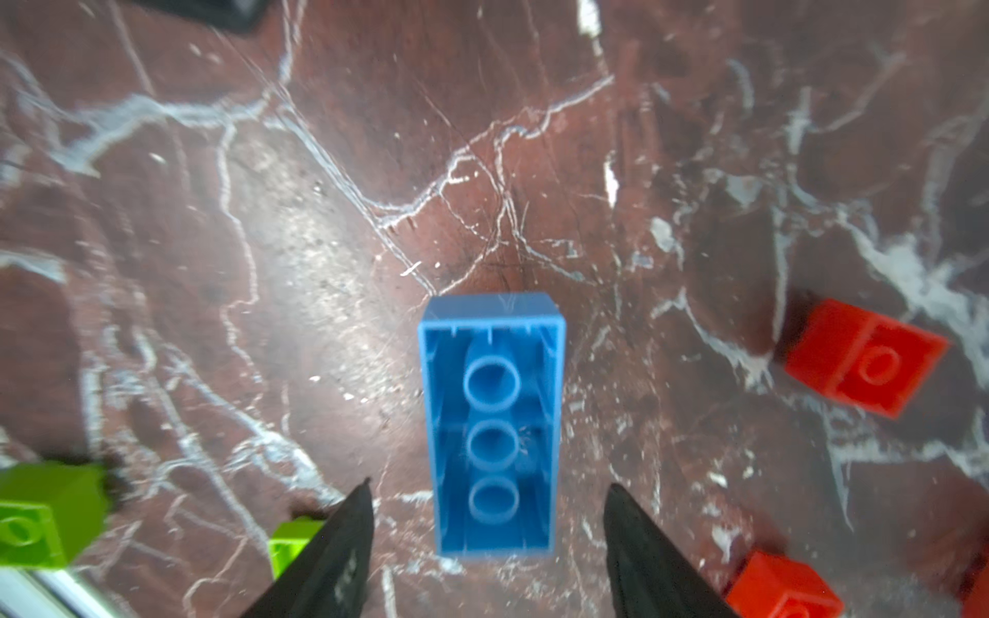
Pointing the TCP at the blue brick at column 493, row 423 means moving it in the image up.
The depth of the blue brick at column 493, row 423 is 8 cm.
